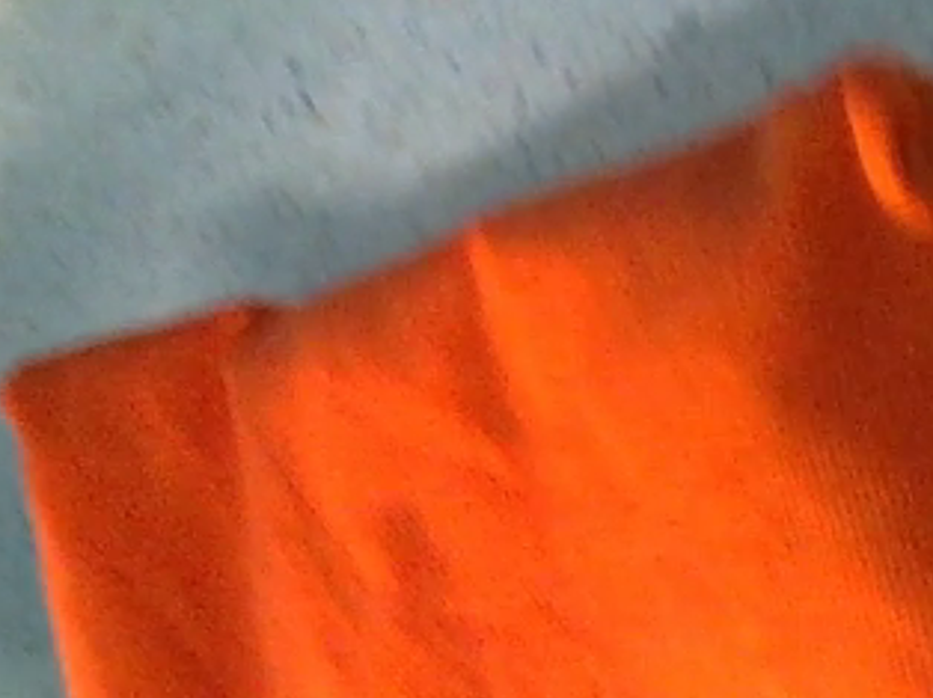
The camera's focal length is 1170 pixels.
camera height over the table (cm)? 18.0 centimeters
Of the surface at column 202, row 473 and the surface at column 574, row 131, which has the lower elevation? the surface at column 574, row 131
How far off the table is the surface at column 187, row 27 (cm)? 0.0 centimeters
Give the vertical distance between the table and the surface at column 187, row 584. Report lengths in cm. 4.8 centimeters
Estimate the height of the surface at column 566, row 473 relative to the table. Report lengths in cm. 5.5 centimeters
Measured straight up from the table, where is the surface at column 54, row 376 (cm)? 5.8 centimeters
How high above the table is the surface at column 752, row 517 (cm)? 6.5 centimeters
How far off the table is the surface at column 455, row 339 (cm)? 5.1 centimeters
